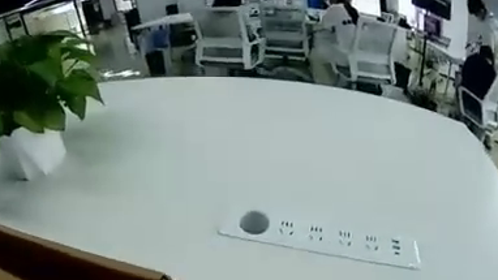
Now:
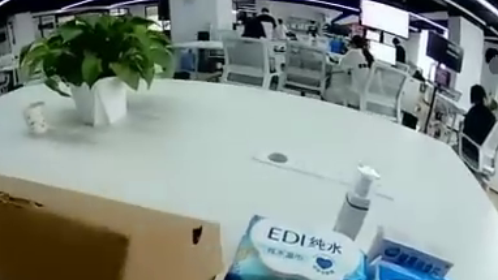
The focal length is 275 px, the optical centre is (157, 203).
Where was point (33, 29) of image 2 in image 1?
[0, 30]
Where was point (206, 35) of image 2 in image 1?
[175, 8]
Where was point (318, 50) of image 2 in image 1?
[295, 8]
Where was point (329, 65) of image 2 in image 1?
[309, 24]
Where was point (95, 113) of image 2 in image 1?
[24, 167]
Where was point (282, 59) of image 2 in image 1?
[257, 23]
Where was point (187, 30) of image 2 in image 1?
[154, 6]
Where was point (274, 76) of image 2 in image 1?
[253, 44]
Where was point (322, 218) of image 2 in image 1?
out of view
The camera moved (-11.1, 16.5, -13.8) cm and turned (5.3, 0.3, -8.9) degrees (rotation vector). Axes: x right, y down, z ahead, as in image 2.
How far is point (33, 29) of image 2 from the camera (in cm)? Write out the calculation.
In image 1: (0, 30)
Lens distortion: too large to triangulate
Depth ≈ 527.9 cm
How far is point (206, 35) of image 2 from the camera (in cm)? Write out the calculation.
In image 1: (175, 8)
Lens distortion: too large to triangulate
Depth ≈ 437.0 cm
